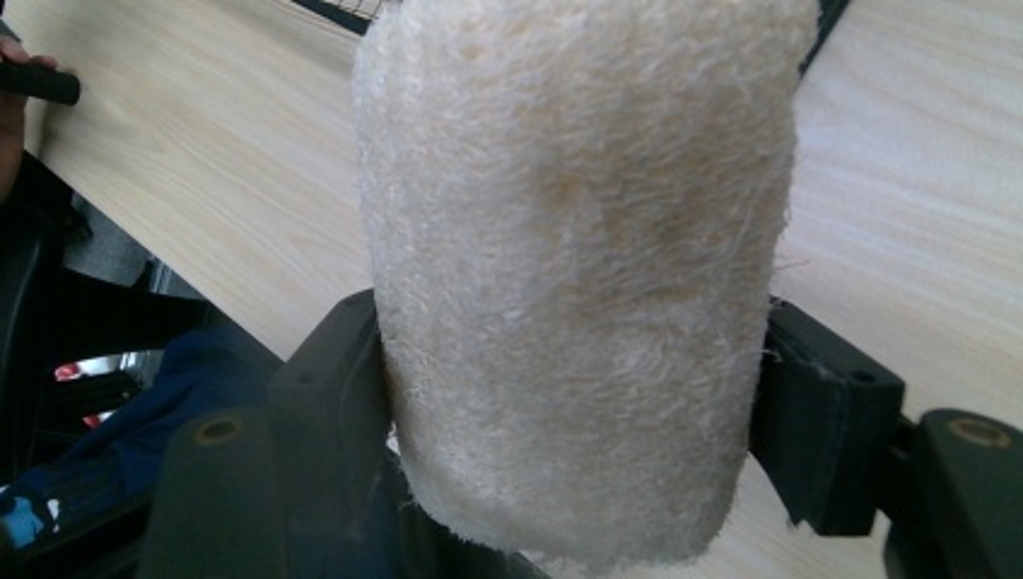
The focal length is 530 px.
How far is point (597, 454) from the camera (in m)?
0.07
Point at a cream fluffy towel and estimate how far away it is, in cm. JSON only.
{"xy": [577, 136], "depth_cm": 5.4}
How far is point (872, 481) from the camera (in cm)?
7.0
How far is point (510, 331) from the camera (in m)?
0.07
